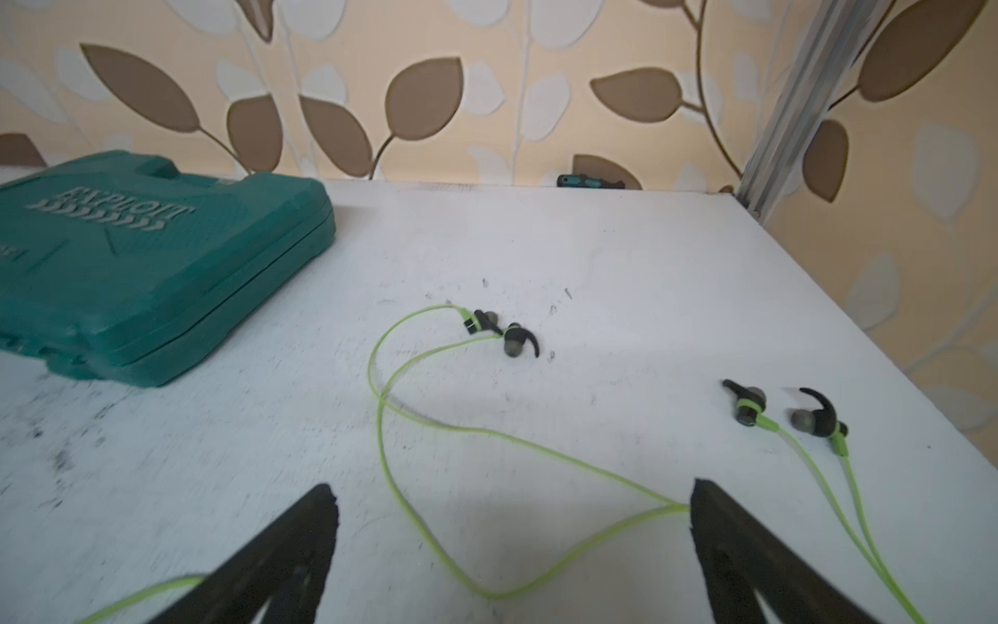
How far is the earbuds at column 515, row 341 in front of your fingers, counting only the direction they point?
Looks like 14.6 centimeters.
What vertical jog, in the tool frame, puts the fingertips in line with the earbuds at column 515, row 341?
Move the gripper 4.1 centimeters down.
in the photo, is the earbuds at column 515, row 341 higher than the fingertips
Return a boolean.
True.
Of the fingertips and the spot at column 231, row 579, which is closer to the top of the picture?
The fingertips are closer to the top edge than the spot at column 231, row 579.
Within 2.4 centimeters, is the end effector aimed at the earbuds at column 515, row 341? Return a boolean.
false
